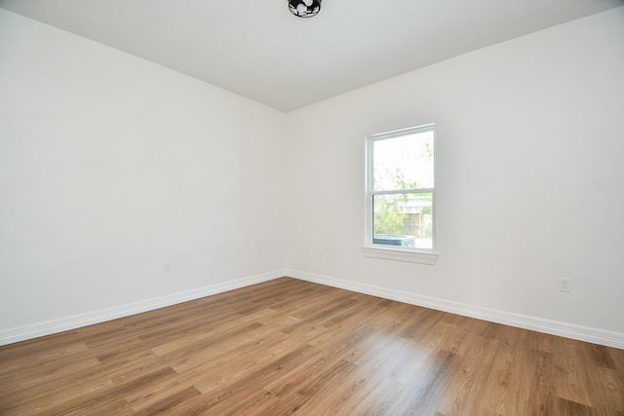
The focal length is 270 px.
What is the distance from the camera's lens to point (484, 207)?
2.88m

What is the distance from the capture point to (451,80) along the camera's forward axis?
307cm

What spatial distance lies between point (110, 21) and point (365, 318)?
3.77m

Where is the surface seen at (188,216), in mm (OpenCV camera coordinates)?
(-1587, 113, 3523)

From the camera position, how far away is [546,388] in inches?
69.2

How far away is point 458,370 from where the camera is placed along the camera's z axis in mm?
1944

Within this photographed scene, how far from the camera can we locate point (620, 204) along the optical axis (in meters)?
2.26

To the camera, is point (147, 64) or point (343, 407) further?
point (147, 64)

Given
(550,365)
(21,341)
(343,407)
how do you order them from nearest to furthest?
1. (343,407)
2. (550,365)
3. (21,341)

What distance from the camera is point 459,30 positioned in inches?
102

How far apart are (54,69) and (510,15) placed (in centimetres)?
417

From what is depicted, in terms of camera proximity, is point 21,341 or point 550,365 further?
point 21,341

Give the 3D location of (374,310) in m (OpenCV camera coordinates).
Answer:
(0.72, 1.17, 3.13)

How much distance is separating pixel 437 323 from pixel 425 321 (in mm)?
115

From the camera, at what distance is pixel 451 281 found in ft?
10.1

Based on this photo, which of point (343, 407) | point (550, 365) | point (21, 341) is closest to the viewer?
point (343, 407)

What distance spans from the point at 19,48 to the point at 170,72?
1.28m

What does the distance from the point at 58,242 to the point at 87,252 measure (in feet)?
0.80

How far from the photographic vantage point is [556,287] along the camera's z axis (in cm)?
251

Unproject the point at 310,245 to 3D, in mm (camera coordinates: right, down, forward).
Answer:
(-24, 622, 4477)

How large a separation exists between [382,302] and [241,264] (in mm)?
2088

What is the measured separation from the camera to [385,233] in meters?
3.70

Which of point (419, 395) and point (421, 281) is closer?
point (419, 395)
